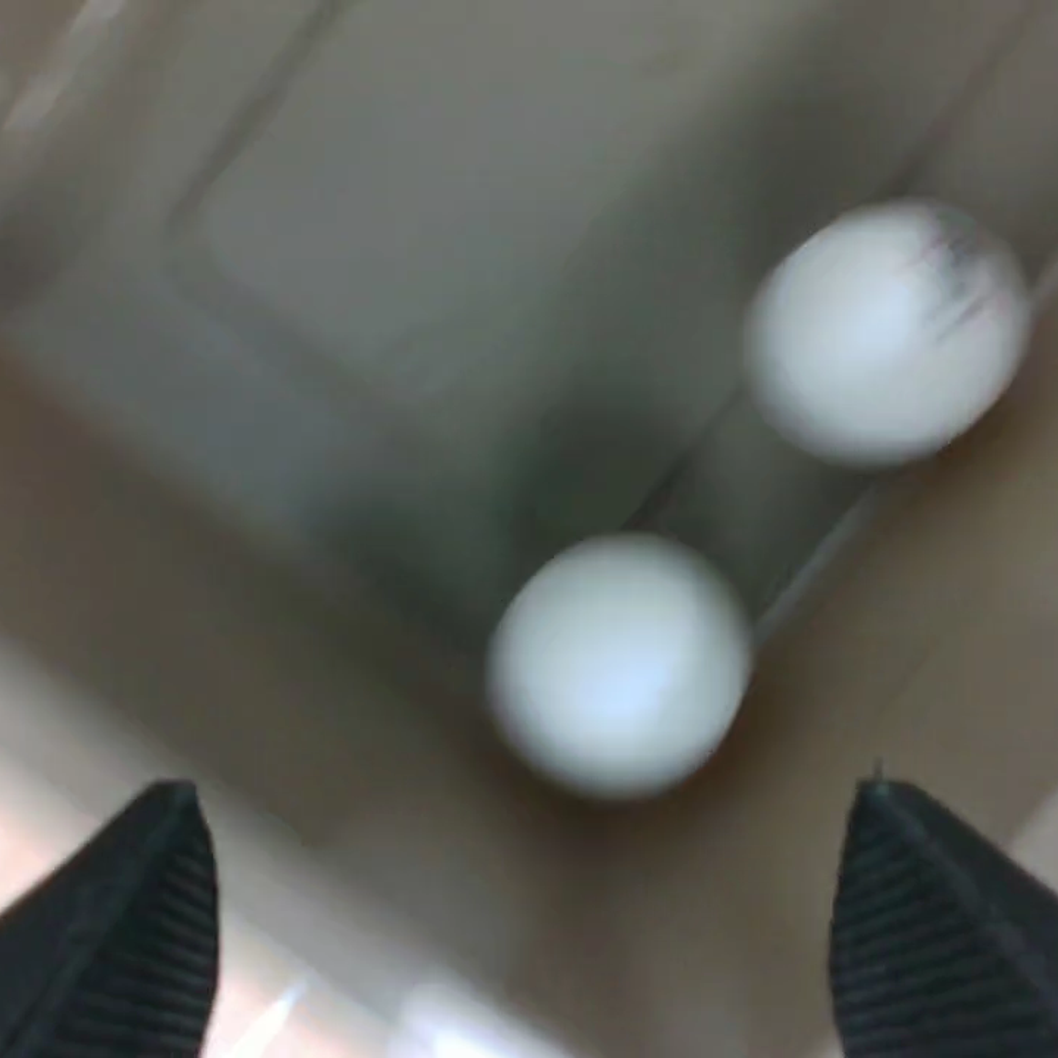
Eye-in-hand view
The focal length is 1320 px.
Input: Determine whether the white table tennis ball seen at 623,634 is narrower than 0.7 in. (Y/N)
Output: N.
